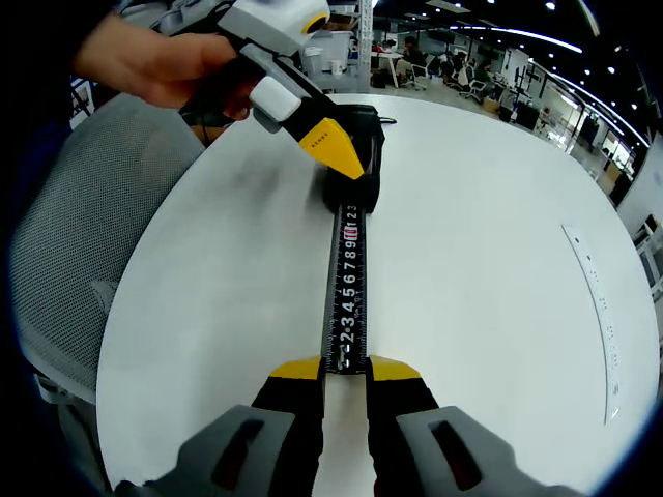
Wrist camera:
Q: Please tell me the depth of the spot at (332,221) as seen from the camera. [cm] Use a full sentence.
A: The range from the camera to the spot at (332,221) is 19.7 centimetres.
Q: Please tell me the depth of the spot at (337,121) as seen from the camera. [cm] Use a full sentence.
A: The range from the camera to the spot at (337,121) is 14.9 centimetres.
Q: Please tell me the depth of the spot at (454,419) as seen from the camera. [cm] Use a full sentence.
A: The range from the camera to the spot at (454,419) is 4.8 centimetres.
